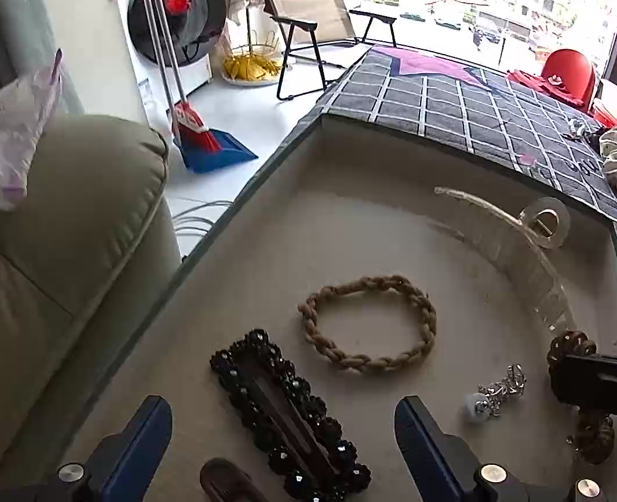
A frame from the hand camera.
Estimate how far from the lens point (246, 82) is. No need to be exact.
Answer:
approximately 176 centimeters
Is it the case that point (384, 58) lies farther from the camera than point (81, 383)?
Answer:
yes
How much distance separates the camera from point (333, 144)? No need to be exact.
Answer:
approximately 23 centimeters
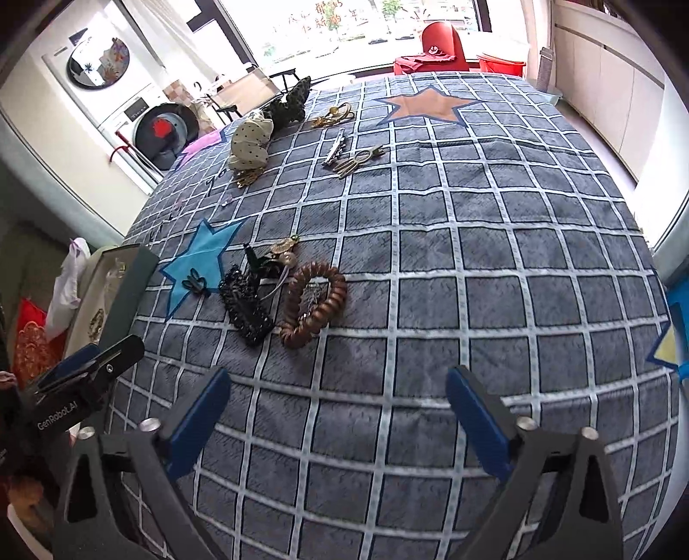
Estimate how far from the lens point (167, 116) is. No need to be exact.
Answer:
approximately 118 centimeters
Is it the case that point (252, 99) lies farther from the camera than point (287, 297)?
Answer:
yes
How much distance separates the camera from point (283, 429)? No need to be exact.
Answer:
approximately 15 centimeters
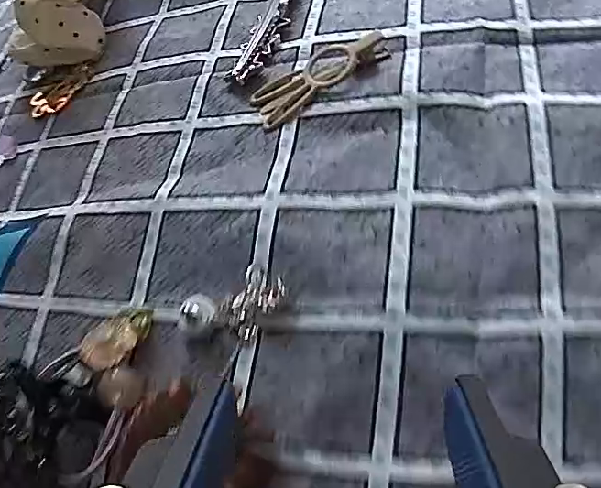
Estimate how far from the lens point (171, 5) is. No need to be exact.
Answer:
approximately 27 centimeters
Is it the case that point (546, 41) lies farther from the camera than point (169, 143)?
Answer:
no
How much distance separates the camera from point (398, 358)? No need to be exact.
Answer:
approximately 15 centimeters
